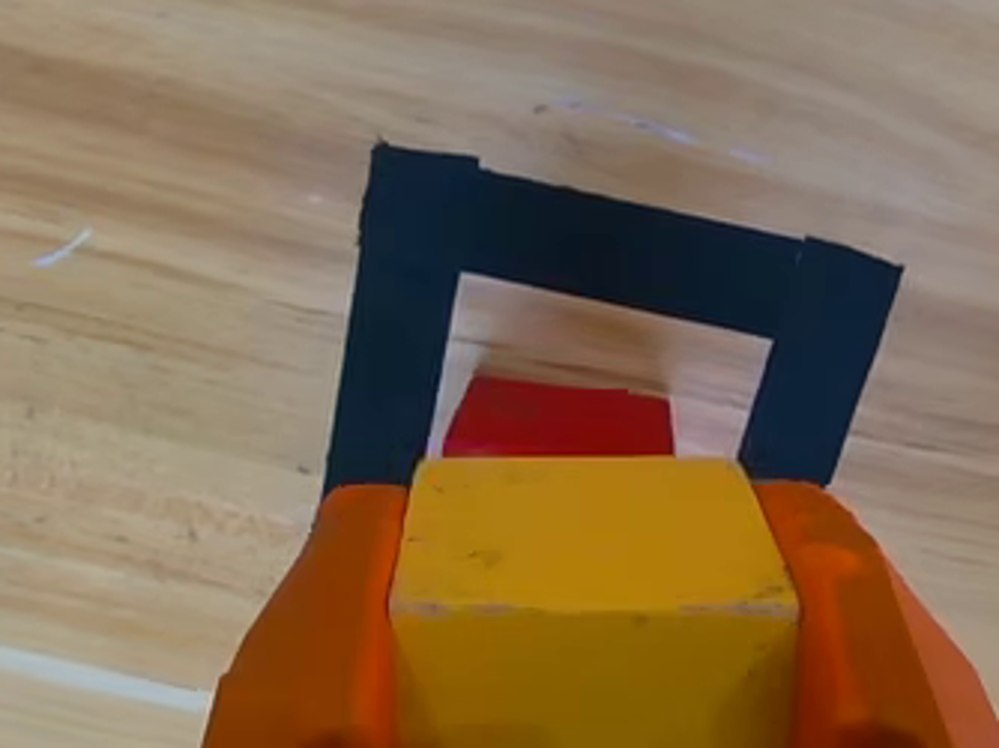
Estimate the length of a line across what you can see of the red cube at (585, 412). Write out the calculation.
Actual size ≈ 4.1 cm
Endpoints: (456, 412), (671, 412)
Size in pixels = 671 - 456 = 215 px
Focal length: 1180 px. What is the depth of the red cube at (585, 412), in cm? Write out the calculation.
Distance = focal length × actual size / size in pixels = 1180 × 4.1 / 215 = 22.5 cm
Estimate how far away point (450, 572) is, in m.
0.115
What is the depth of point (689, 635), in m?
0.111
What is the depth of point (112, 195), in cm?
22.8
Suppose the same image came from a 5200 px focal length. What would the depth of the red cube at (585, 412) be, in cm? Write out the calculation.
Distance = focal length × actual size / size in pixels = 5200 × 4.1 / 215 = 99.2 cm
